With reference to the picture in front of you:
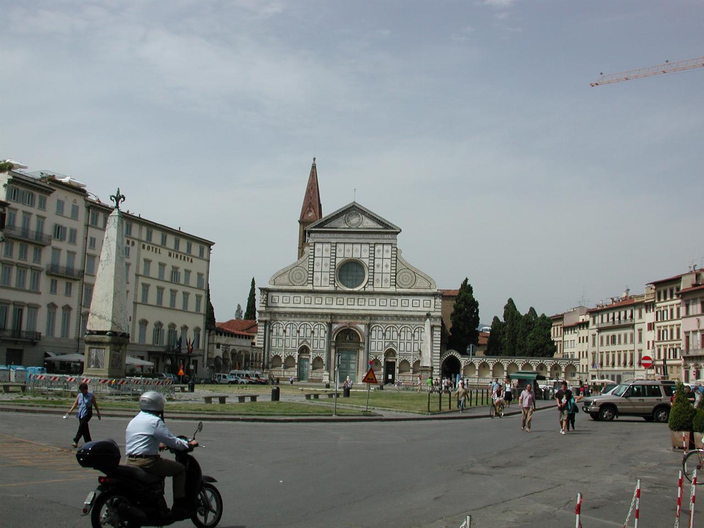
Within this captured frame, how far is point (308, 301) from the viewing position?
7994 centimetres

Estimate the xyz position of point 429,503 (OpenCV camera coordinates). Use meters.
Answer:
(1.06, 3.30, 10.36)

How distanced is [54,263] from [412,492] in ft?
167

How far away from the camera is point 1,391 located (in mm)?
33406

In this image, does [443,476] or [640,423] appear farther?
[640,423]

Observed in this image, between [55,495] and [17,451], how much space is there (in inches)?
196

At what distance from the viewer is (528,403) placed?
2356 cm

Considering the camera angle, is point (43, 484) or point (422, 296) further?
point (422, 296)

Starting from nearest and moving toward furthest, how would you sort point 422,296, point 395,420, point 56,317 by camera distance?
point 395,420, point 56,317, point 422,296

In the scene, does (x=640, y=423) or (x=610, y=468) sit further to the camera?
(x=640, y=423)

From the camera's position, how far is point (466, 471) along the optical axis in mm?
13797

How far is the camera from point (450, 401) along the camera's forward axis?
119 feet

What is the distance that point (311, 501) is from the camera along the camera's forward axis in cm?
1018

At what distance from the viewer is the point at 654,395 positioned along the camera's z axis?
29.5 metres

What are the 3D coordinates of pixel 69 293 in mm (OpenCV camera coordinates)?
(-21773, 2264, 57906)

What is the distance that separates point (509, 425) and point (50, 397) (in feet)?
59.9

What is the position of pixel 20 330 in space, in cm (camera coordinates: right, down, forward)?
(-2319, 464, 5266)

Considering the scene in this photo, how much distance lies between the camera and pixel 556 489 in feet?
39.5

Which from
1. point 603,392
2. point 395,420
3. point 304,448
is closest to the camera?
point 304,448

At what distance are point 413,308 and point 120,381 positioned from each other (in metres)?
51.5

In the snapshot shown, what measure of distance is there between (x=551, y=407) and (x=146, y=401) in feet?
132

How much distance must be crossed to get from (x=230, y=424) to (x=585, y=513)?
48.6 ft

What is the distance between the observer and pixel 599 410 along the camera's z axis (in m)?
29.7
